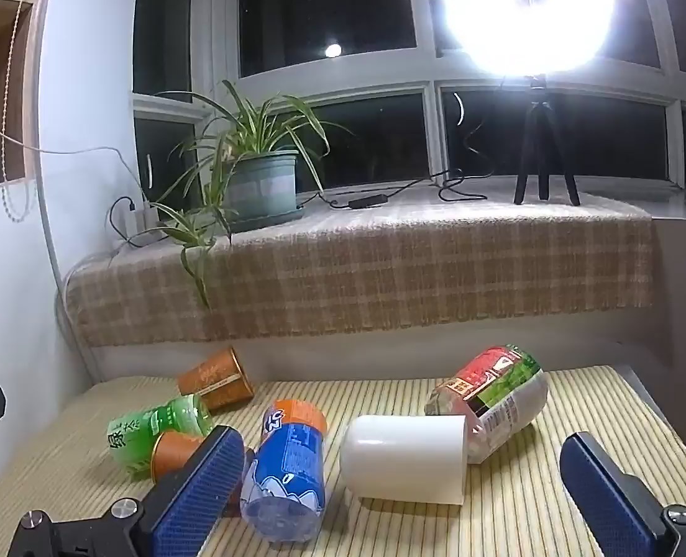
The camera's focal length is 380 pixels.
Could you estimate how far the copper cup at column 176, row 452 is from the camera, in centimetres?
Approximately 28.5 cm.
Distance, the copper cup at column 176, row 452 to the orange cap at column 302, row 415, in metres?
Approximately 0.121 m.
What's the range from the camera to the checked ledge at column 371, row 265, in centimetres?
Approximately 45.0 cm.
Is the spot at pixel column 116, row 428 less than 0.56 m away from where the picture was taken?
Yes.
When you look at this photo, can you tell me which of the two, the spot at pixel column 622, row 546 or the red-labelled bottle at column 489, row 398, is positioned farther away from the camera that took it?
The red-labelled bottle at column 489, row 398.
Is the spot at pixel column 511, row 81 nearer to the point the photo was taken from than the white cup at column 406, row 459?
No.
